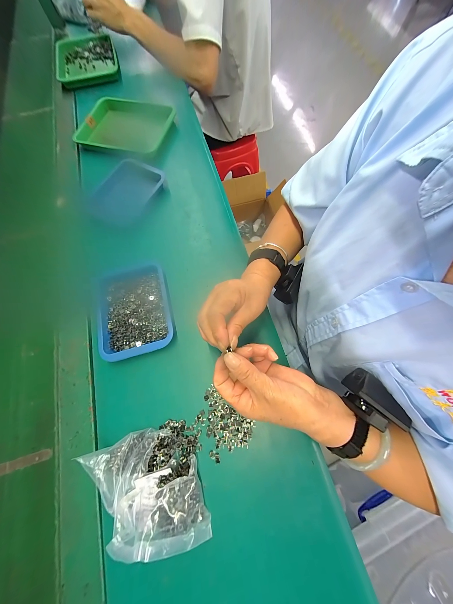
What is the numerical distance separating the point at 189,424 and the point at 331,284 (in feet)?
0.91

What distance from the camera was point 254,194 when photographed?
3.502 ft

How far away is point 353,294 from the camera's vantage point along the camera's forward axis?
0.744ft

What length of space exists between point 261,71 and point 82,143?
2.221ft

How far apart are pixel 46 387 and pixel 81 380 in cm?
7.0

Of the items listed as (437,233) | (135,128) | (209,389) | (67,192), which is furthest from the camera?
(135,128)

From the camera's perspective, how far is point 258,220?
1.20m

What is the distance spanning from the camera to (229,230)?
38.6cm

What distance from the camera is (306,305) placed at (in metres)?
0.30

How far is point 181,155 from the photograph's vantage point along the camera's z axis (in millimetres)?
473

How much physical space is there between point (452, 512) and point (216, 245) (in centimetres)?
43.4

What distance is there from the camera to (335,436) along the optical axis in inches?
7.98

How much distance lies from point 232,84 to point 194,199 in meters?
0.67

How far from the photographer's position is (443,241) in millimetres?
133

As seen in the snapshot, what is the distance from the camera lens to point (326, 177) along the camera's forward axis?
0.24 m

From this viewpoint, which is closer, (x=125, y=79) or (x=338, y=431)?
(x=338, y=431)

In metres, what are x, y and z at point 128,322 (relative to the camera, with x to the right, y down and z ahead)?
(-0.163, 0.034, 0.326)

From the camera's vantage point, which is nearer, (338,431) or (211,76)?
(338,431)

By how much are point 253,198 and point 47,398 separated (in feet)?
3.75

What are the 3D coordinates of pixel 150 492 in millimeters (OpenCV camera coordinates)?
(-96, 238, 245)

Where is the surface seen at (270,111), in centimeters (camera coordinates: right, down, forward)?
(18.4, -79.4, 81.4)

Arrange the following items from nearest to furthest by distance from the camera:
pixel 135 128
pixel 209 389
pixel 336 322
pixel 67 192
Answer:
pixel 336 322 < pixel 209 389 < pixel 67 192 < pixel 135 128

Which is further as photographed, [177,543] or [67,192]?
[67,192]
